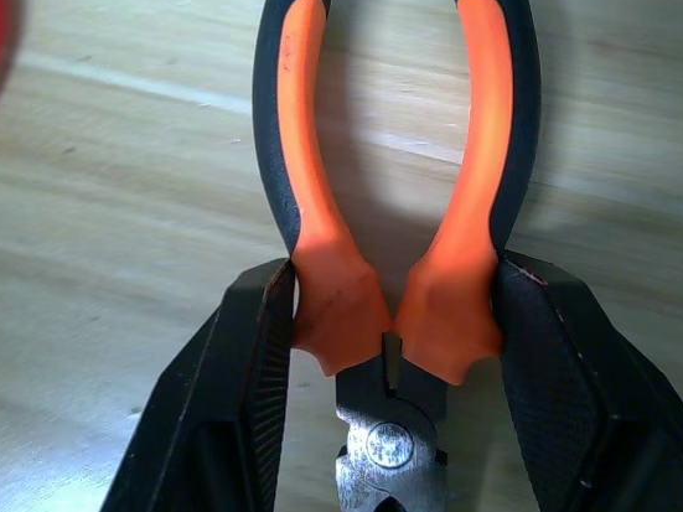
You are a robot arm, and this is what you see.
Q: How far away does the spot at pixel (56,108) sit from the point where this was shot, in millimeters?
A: Roughly 122 mm.
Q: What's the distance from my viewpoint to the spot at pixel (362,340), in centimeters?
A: Roughly 9.0 cm.
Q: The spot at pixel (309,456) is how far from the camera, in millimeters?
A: Roughly 100 mm.
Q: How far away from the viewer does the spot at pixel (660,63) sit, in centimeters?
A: Roughly 10.6 cm.
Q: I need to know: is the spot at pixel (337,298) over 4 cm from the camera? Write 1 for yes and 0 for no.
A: 1
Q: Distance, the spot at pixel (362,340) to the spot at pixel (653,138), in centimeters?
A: Roughly 7.7 cm.
